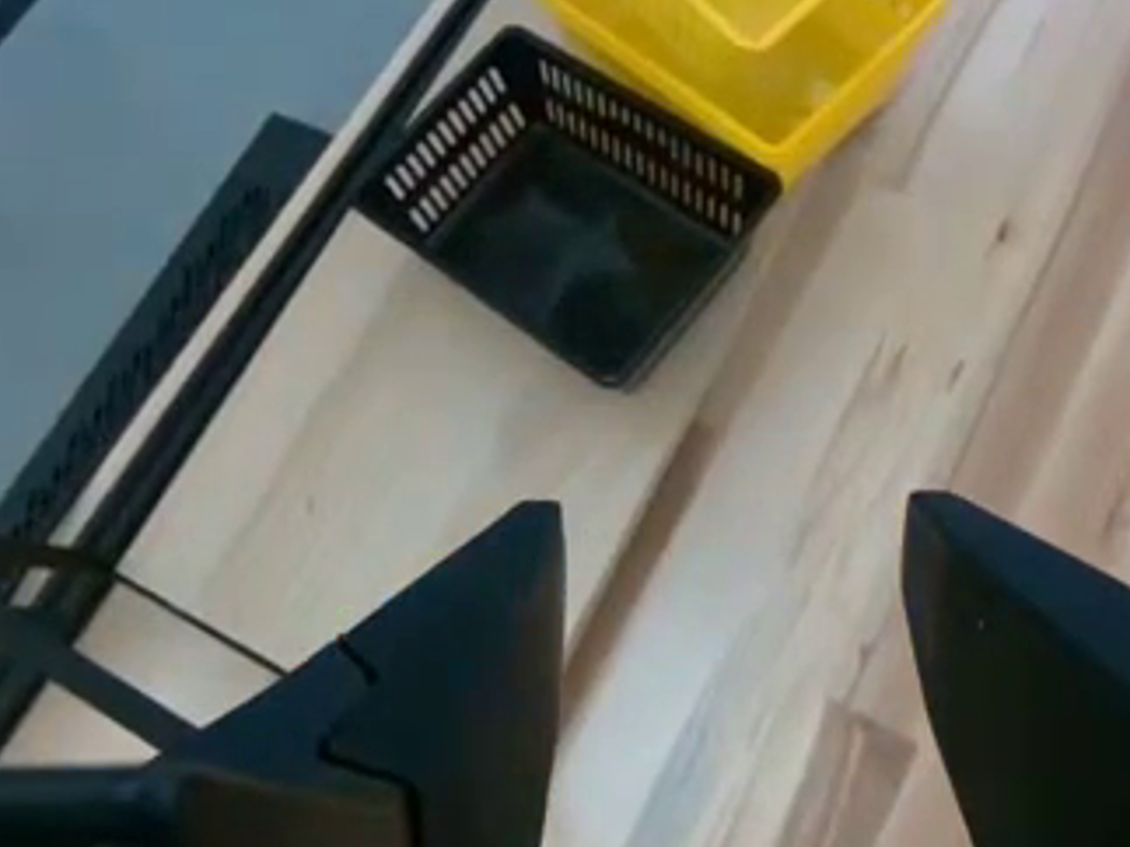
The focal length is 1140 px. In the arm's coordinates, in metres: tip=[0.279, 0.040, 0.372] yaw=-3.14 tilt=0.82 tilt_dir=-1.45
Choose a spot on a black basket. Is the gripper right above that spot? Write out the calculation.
Black basket: pixel (558, 194)
Spot straight below the gripper: (772, 825)
Offset right in the picture ≈ -0.088 m
Offset up in the picture ≈ 0.279 m
Picture right, in the arm's axes = (cos(yaw), sin(yaw)) = (cos(-3.14), sin(-3.14)) = (-1.000, -0.002)
Picture up, in the arm's axes = (-sin(yaw), cos(yaw)) = (0.002, -1.000)
Move = offset right × picture right + offset up × picture up = -0.088 × (-1.000, -0.002) + 0.279 × (0.002, -1.000) = (0.089, -0.279) m
New position = tip + move = (0.279, 0.040) + (0.089, -0.279) = (0.368, -0.239) m
Distance to move = √(0.089² + (-0.279)²) = 0.293 m
Lined up (within 0.02 m)? 0.293 ≥ 0.02, so no
